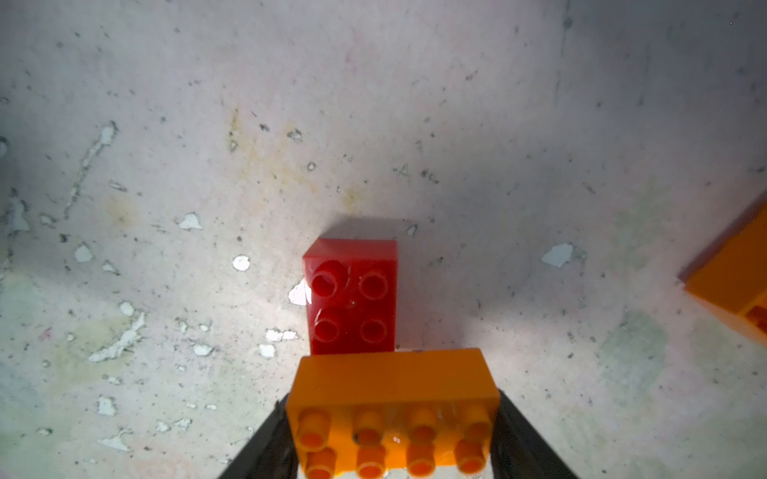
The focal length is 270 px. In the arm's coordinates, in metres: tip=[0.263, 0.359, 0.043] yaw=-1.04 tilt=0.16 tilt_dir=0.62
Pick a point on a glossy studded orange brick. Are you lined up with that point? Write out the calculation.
Glossy studded orange brick: at (394, 383)
Spot straight below the gripper: (388, 400)
Error right in the picture ≈ 0.002 m
Error up in the picture ≈ 0.015 m
Picture right, in the arm's axes = (cos(yaw), sin(yaw)) = (cos(-1.04), sin(-1.04)) = (0.506, -0.862)
Picture up, in the arm's axes = (-sin(yaw), cos(yaw)) = (0.862, 0.506)
Move = error right × picture right + error up × picture up = 0.002 × (0.506, -0.862) + 0.015 × (0.862, 0.506) = (0.014, 0.006) m
New position = tip + move = (0.263, 0.359) + (0.014, 0.006) = (0.277, 0.365) m
Distance to move = √(0.014² + 0.006²) = 0.015 m
Lined up (within 0.02 m)? 0.015 < 0.02, so yes
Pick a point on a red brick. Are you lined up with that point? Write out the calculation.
Red brick: at (352, 298)
Spot straight below the gripper: (388, 400)
Error right in the picture ≈ -0.012 m
Error up in the picture ≈ 0.035 m
Picture right, in the arm's axes = (cos(yaw), sin(yaw)) = (cos(-1.04), sin(-1.04)) = (0.506, -0.862)
Picture up, in the arm's axes = (-sin(yaw), cos(yaw)) = (0.862, 0.506)
Move = error right × picture right + error up × picture up = -0.012 × (0.506, -0.862) + 0.035 × (0.862, 0.506) = (0.024, 0.028) m
New position = tip + move = (0.263, 0.359) + (0.024, 0.028) = (0.287, 0.387) m
Distance to move = √(0.024² + 0.028²) = 0.037 m
Lined up (within 0.02 m)? 0.037 ≥ 0.02, so no
